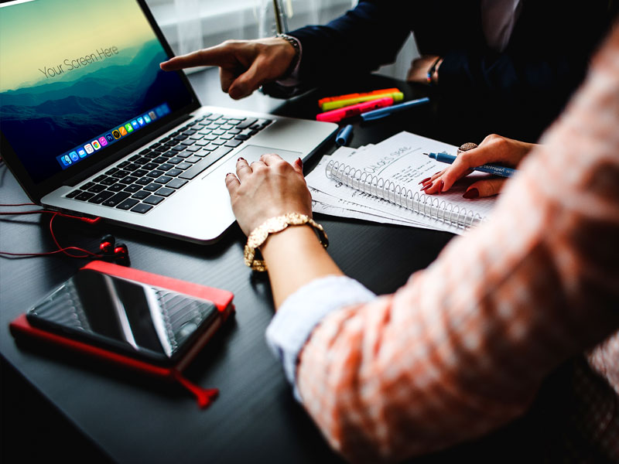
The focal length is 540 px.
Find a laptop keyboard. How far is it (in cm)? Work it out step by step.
Pixel: (169, 163)
Opposite edges: (66, 197), (271, 120)
Apparent size = √((271 - 66)² + (197 - 120)²) = 219 px
True size ≈ 24.6 cm
Distance from the camera = focal length · true size / apparent size = 540 · 24.6 / 219 = 60.7 cm
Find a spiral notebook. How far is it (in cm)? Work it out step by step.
Pixel: (394, 185)
Opposite edges: (310, 173), (493, 203)
Apparent size = √((493 - 310)² + (203 - 173)²) = 185 px
True size ≈ 19.3 cm
Distance from the camera = focal length · true size / apparent size = 540 · 19.3 / 185 = 56.3 cm
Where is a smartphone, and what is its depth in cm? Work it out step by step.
Pixel: (124, 315)
Opposite edges: (32, 308), (217, 322)
Apparent size = √((217 - 32)² + (322 - 308)²) = 186 px
True size ≈ 13.8 cm
Distance from the camera = focal length · true size / apparent size = 540 · 13.8 / 186 = 40.1 cm
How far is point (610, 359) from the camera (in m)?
0.413
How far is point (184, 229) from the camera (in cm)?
50.6
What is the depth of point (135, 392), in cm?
37.5
